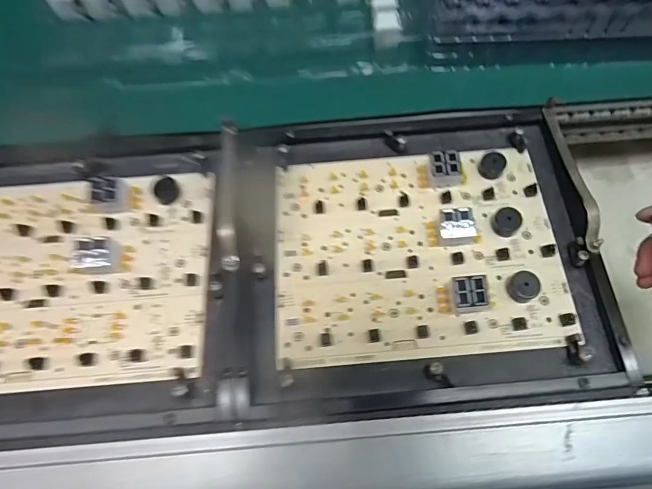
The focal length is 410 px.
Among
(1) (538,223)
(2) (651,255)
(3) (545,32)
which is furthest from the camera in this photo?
(3) (545,32)

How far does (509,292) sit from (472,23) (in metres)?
0.235

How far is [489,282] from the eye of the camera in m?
0.298

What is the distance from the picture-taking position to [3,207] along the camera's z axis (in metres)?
0.360

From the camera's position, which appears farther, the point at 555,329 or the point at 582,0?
the point at 582,0

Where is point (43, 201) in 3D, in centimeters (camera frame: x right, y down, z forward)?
(-23.6, -3.6, 36.1)

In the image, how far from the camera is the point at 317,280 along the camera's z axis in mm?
312

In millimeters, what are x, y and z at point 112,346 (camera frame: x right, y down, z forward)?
(-152, 73, 305)

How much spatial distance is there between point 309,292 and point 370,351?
0.205 feet

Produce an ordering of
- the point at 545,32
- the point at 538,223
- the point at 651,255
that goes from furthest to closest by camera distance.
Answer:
the point at 545,32 → the point at 538,223 → the point at 651,255

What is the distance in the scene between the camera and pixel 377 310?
0.299 metres

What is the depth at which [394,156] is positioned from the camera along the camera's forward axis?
35.2 centimetres

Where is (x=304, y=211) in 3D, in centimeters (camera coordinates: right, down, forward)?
(-1.6, -2.7, 33.5)

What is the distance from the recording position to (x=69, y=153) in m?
0.367

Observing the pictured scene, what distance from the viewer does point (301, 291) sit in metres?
0.309

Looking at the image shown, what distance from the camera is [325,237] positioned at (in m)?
0.325

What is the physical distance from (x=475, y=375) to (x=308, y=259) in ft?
0.479

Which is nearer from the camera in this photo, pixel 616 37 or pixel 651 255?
pixel 651 255

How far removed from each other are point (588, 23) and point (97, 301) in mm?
455

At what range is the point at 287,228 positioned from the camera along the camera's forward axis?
33.0 centimetres

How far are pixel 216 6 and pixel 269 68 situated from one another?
0.095m

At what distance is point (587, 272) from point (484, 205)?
0.297ft
